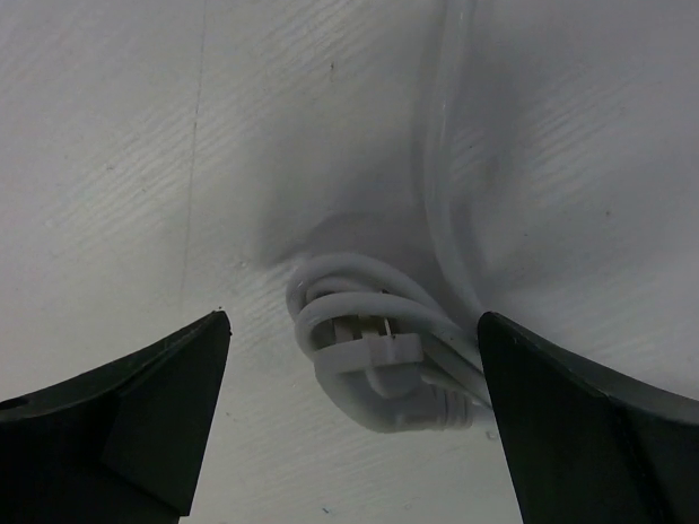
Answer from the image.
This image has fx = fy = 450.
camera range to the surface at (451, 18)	12.2 centimetres
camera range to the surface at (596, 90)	12.5 centimetres
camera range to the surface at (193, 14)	12.9 centimetres
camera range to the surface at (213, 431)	20.9 centimetres
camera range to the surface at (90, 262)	17.3 centimetres
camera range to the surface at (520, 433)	11.0 centimetres
